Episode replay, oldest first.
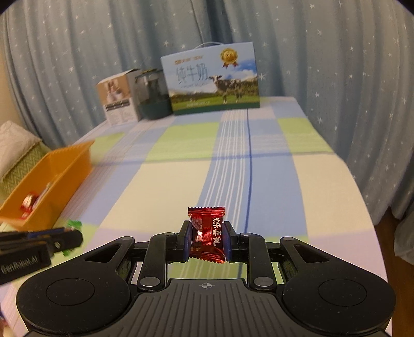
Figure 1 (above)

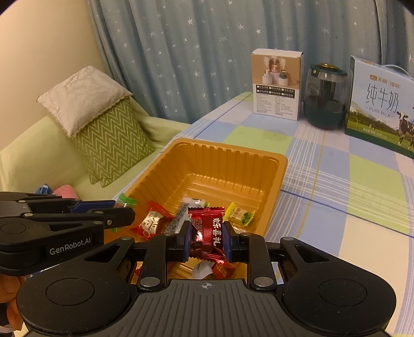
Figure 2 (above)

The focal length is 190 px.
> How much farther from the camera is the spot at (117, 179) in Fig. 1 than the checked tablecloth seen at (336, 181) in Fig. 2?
2.2 inches
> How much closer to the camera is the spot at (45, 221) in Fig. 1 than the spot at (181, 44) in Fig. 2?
19.6 inches
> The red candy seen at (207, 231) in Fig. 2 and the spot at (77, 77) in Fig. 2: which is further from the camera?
the spot at (77, 77) in Fig. 2
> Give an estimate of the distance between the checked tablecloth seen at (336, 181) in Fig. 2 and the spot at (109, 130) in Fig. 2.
39.0 inches
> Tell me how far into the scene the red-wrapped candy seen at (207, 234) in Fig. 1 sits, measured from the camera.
5.5 inches
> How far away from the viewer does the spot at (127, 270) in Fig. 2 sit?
2.8 inches
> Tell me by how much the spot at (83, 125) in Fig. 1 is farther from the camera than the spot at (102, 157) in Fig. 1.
19.9 inches
